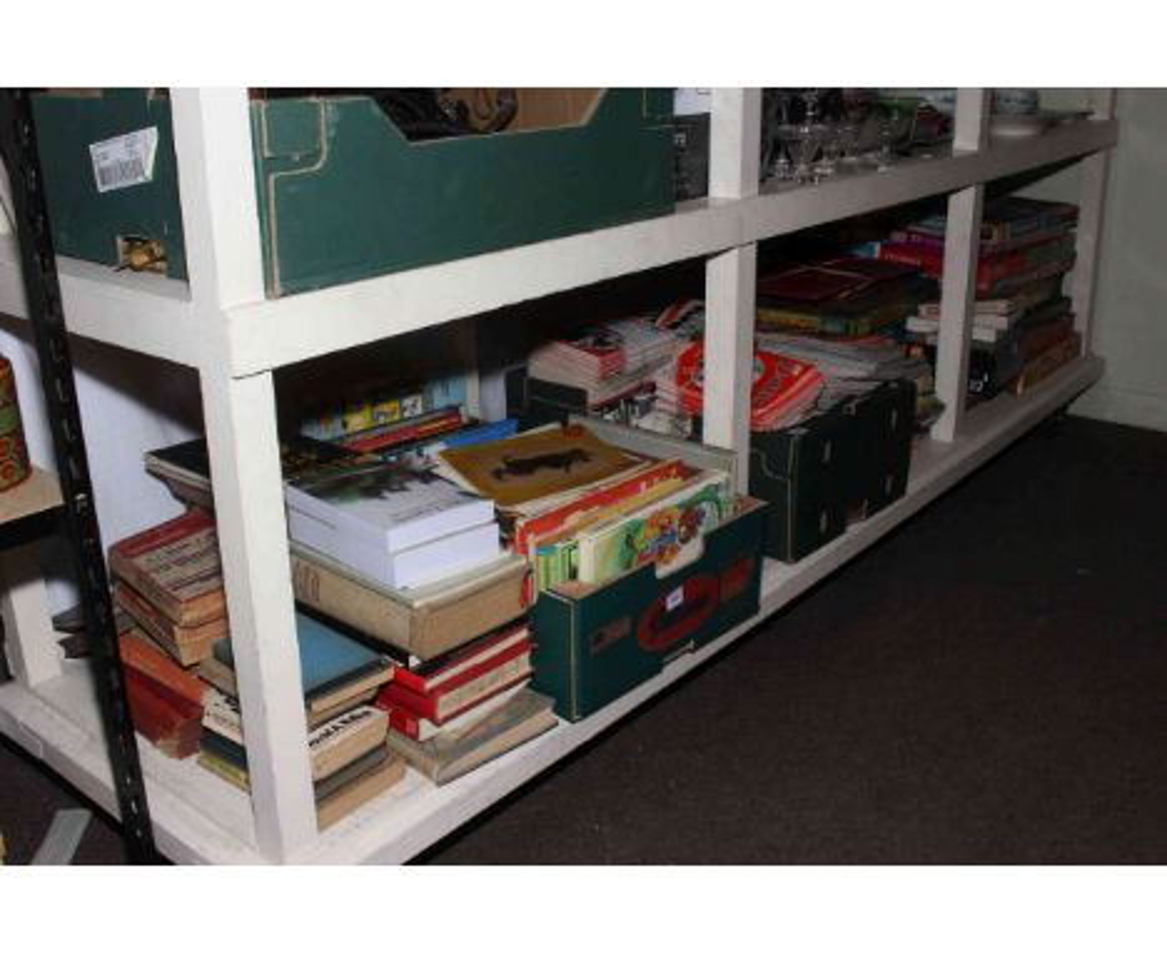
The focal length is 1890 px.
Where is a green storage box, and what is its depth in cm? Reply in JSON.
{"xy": [360, 180], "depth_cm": 162.0}
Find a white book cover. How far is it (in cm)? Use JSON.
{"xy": [402, 560], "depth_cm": 179.8}
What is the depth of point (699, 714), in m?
2.224
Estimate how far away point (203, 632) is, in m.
1.880
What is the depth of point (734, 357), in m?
2.142
